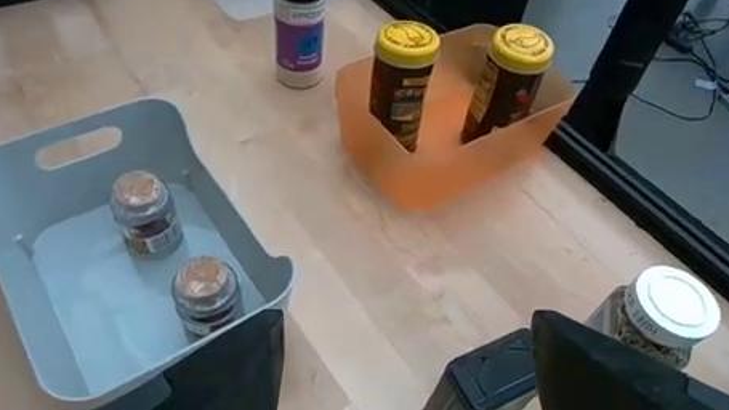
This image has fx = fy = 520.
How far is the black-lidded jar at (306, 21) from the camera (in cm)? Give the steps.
Physical span ≈ 4.5 cm
Opposite edges: (274, 21), (324, 21)
Apparent span = 324 - 274 = 50 px
Distance = focal length · physical span / apparent span = 520 · 4.5 / 50 = 46.8 cm
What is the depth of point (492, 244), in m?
0.42
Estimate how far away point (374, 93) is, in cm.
42.2
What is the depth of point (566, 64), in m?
2.12
